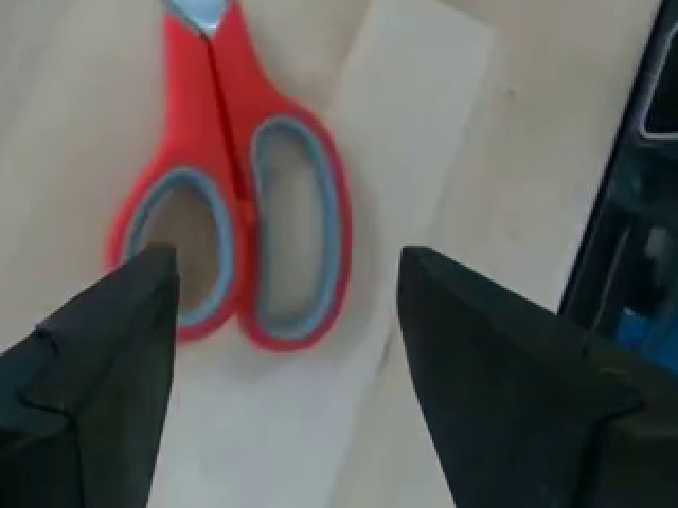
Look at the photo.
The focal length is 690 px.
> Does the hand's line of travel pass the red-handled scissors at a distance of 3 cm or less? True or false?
True.
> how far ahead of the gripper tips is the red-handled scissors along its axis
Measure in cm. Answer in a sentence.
Depth-wise, along the approach, the red-handled scissors lies in front of the fingers by 9.2 cm.
